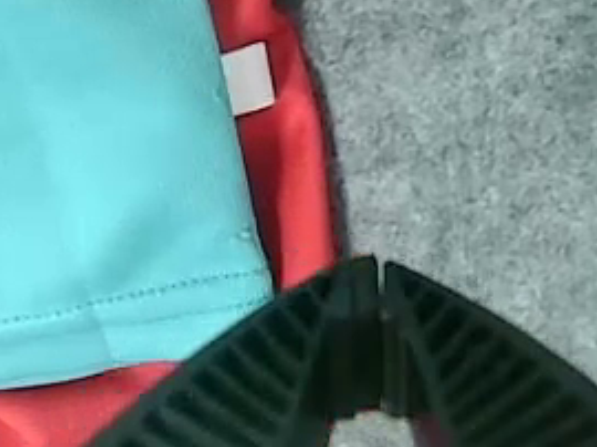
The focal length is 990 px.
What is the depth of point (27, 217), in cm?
19.7
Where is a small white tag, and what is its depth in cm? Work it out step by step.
Position in the image: (246, 65)
Opposite edges: (243, 50), (255, 110)
Span in the image = sqrt((255 - 243)**2 + (110 - 50)**2) = 61 px
Actual span ~ 1.3 cm
Depth = focal length * actual span / span in the image = 990 * 1.3 / 61 = 21.1 cm
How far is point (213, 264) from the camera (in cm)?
20.6
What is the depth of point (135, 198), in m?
0.197
